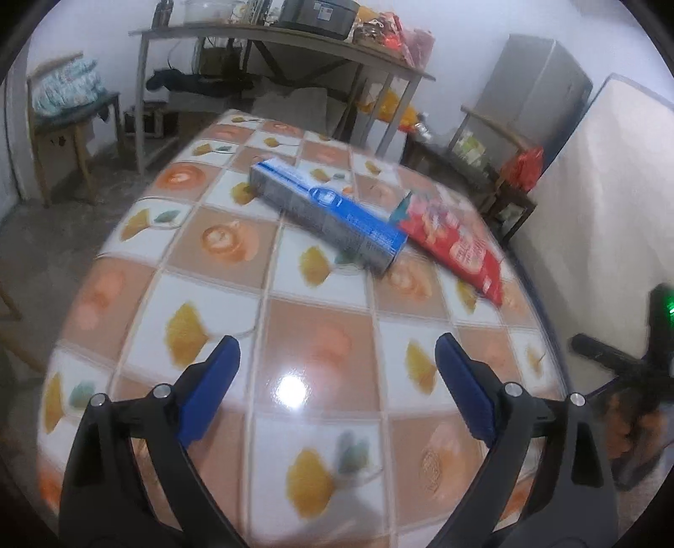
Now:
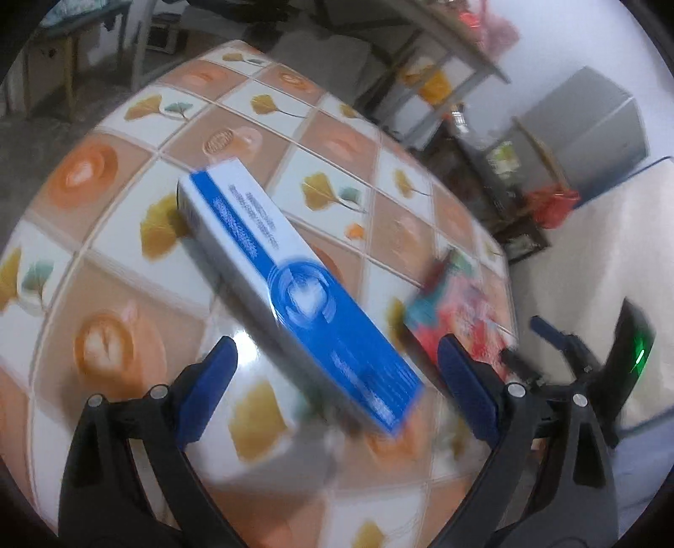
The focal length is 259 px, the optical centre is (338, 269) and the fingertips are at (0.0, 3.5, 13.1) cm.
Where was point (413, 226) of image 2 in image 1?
[385, 186]
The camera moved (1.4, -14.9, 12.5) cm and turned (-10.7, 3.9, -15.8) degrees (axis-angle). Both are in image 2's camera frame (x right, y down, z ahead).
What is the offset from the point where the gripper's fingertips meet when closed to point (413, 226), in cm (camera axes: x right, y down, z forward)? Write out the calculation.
In image 1: (385, 186)
Lens distortion: small
With the camera's turn undone = (385, 186) rotated by (10.7, -3.9, 15.8) degrees = (399, 146)
Shift in y = 146 - 226 = -80 px
Pixels from centre = 146 - 269 = -123 px
Depth = (focal length * move down - pixels from centre * move ahead) / shift = (259 * (-14.9) - (-123) * 12.5) / (-80) = (-3859.1 - (-1537.5)) / (-80) = -2321.6 / (-80) = 29.0 cm
Right of the camera: about 8.8 cm
Down from the camera: about -4.9 cm
Offset = (right, down, depth) - fingertips = (8.8, -4.9, 29.0) - (0.0, 3.5, 13.1) = (8.8, -8.4, 15.9) cm
Would closing now pinch that exact spot? no
